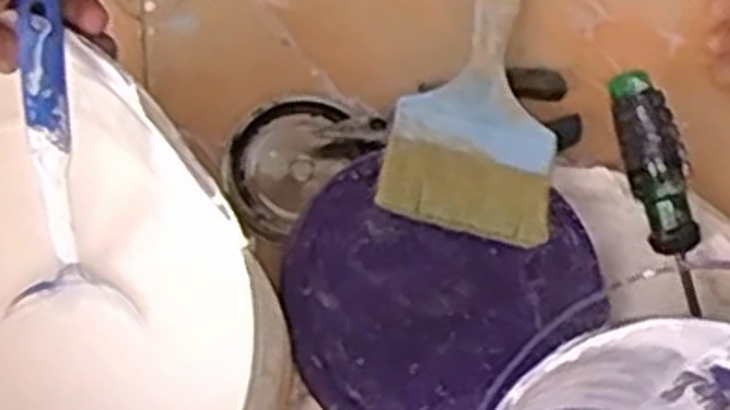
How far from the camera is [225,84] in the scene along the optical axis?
0.714 meters

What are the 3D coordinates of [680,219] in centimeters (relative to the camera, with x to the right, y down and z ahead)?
(18.0, 0.8, 66.4)

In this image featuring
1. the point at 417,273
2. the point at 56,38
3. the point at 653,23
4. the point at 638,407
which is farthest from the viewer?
the point at 653,23

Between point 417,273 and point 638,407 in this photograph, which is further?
point 417,273

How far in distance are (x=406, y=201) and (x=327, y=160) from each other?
3.32 inches

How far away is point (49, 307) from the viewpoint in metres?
0.598

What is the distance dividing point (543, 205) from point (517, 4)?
0.496 ft

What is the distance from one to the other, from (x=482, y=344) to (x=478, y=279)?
0.038 metres

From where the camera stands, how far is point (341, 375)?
63.5 cm

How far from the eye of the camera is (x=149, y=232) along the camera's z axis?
59.7 cm

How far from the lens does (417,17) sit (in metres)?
0.735

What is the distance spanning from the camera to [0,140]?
631 millimetres

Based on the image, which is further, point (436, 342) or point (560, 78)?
point (560, 78)

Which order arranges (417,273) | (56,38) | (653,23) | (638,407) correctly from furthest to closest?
1. (653,23)
2. (417,273)
3. (638,407)
4. (56,38)

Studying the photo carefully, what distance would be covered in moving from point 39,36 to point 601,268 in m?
0.364

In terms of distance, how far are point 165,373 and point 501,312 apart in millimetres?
198

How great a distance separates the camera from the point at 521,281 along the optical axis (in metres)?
0.667

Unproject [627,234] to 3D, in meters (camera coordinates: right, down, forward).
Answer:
(0.158, 0.018, 0.698)

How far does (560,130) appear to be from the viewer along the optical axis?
0.700 metres

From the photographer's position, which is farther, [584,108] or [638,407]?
[584,108]

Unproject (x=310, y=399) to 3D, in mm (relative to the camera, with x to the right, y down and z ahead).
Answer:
(-31, 109, 634)

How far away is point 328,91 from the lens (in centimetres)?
71.3
